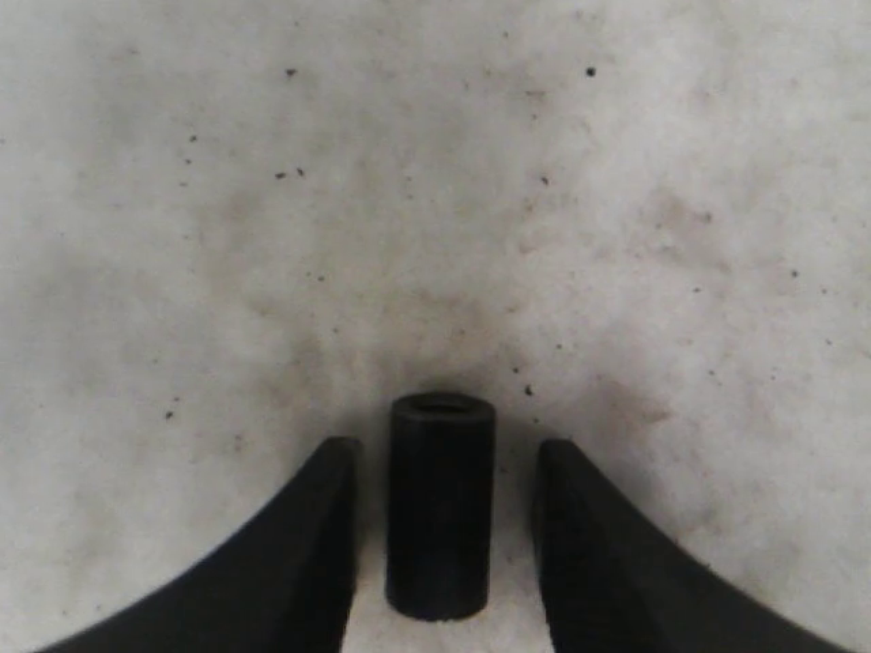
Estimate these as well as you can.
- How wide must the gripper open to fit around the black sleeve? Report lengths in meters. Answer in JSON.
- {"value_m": 0.018}
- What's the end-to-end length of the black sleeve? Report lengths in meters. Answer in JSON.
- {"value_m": 0.037}
